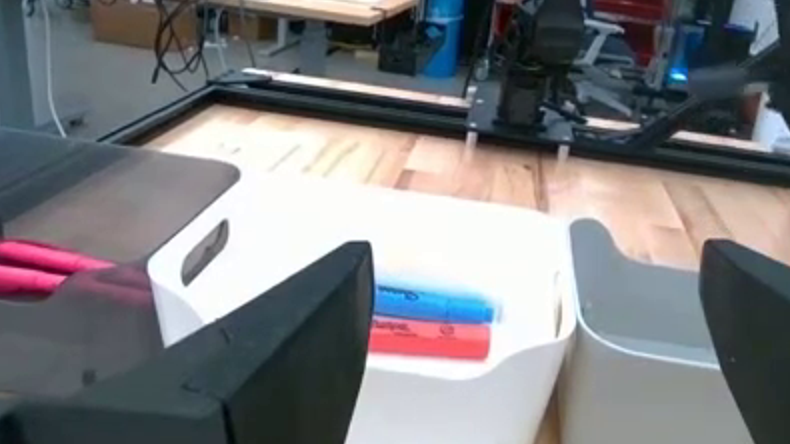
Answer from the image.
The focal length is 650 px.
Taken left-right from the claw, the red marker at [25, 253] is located 295 mm left.
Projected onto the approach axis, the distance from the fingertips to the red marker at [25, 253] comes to 255 mm.
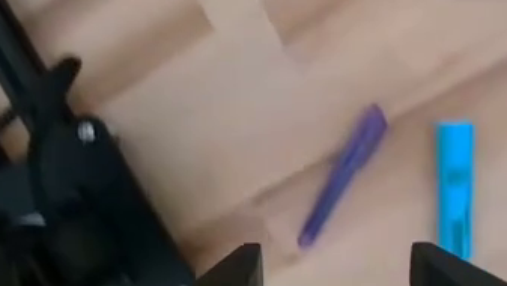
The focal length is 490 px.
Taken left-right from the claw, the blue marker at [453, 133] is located 69 mm right.
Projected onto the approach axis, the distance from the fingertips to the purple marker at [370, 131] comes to 157 mm.
